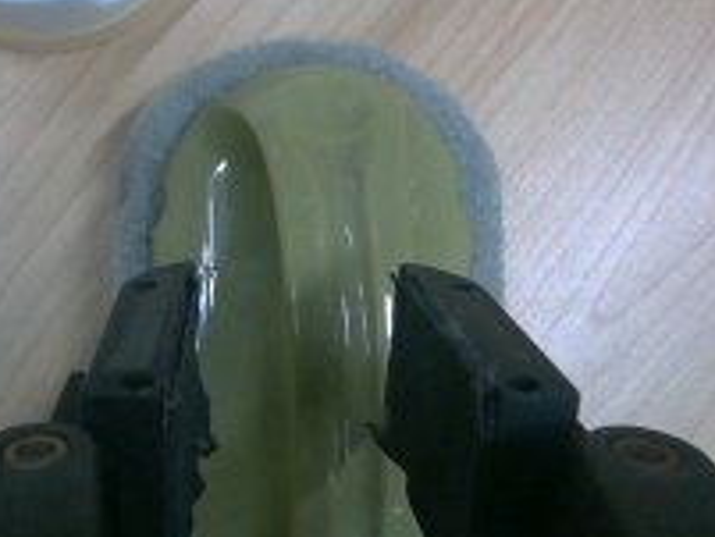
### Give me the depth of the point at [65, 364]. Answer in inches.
6.5 inches.

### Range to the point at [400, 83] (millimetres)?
165 millimetres.

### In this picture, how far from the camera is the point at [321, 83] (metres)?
0.142 metres.

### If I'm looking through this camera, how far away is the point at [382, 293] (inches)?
5.3 inches.

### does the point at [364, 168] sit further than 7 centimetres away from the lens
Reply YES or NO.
YES.

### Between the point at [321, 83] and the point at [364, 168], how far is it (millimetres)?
18 millimetres.

